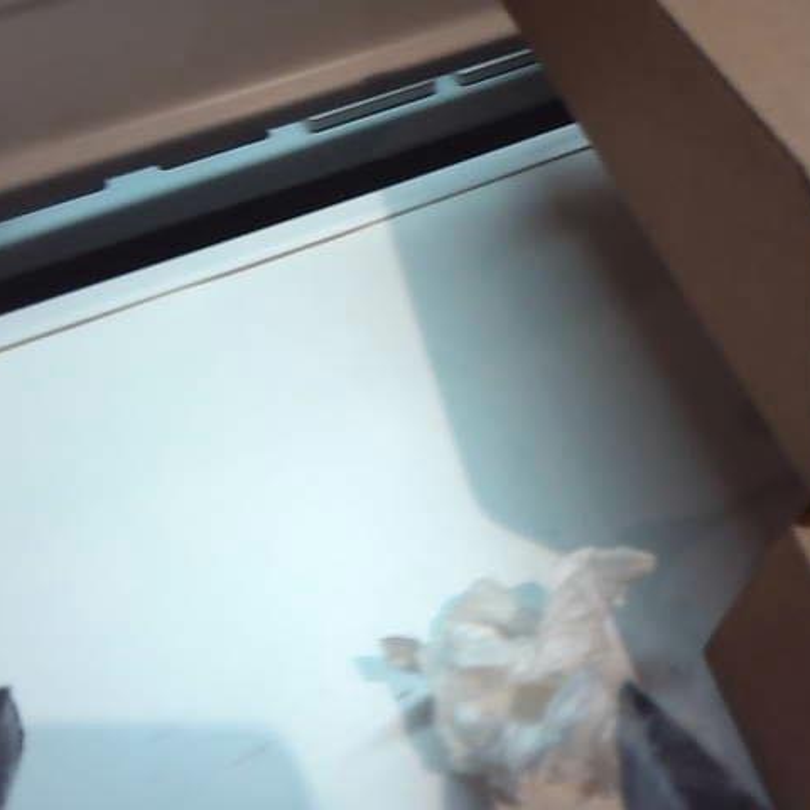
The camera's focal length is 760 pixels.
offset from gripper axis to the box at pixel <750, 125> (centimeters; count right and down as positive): 6.0, -6.1
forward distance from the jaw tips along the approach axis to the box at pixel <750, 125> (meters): 0.050
